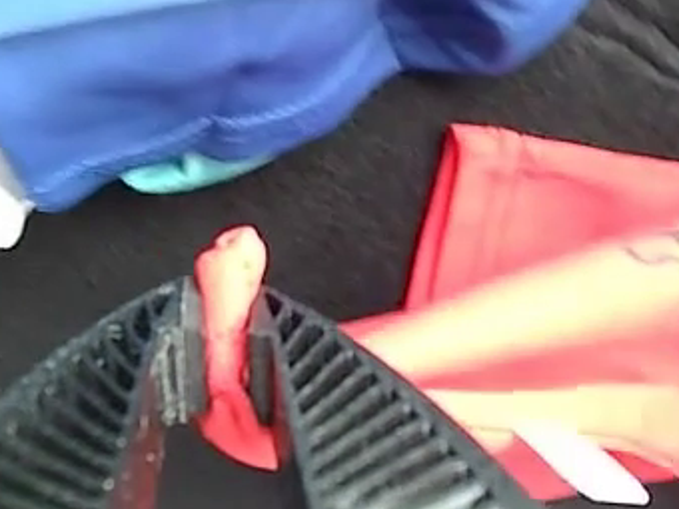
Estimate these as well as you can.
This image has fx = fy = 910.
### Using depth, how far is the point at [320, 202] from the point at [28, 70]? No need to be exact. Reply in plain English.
Roughly 4 in in a straight line.

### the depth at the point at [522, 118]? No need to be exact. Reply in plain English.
The depth is 10 in.

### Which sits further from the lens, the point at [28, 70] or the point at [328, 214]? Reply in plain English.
The point at [328, 214] is farther.

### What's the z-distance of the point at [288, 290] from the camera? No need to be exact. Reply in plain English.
10 in from the camera.

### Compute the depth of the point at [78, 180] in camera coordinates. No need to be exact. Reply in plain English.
Depth: 7 in.

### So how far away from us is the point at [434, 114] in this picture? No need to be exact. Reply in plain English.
10 in.

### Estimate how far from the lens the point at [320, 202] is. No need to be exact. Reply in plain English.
That's 10 in.

